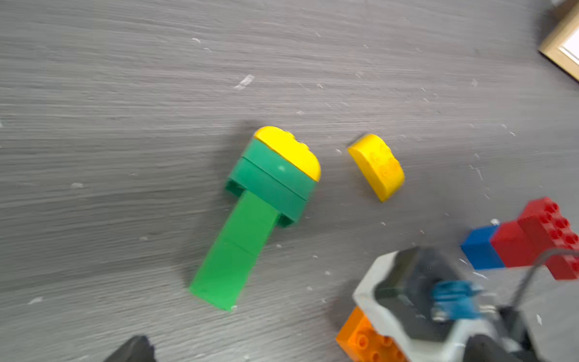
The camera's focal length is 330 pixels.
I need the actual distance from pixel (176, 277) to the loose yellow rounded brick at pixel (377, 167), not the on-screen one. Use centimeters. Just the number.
20.0
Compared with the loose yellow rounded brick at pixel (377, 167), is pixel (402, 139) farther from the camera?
yep
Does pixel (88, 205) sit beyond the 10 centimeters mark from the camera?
yep
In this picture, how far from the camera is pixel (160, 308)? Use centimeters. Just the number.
23.7
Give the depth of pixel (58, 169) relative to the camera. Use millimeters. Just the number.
238
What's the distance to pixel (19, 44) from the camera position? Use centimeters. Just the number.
25.1
